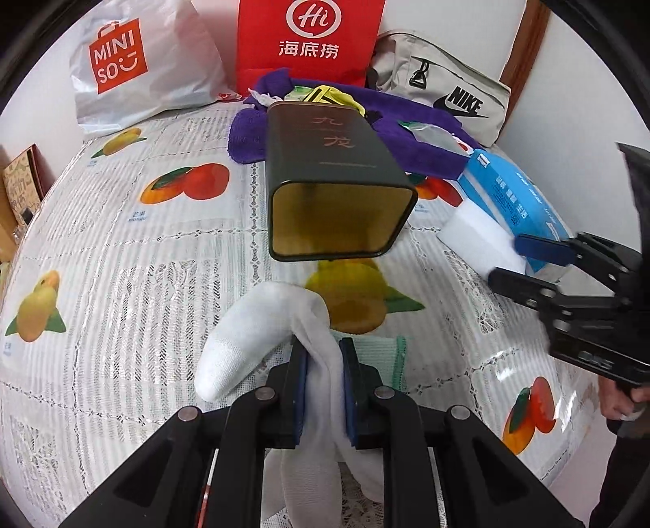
**Question:** How far is pixel 442,295 from where the picture was taken, in centimetres?
**Answer:** 16 centimetres from the camera.

**Question:** Camera distance of the dark green tin near 333,175, in centimetres?
**Answer:** The dark green tin near 333,175 sits about 11 centimetres away.

**Question:** What's the length of the vector from the dark green tin near 333,175 to the Nike bag near 447,94, in centimetres?
**Answer:** They're about 43 centimetres apart.

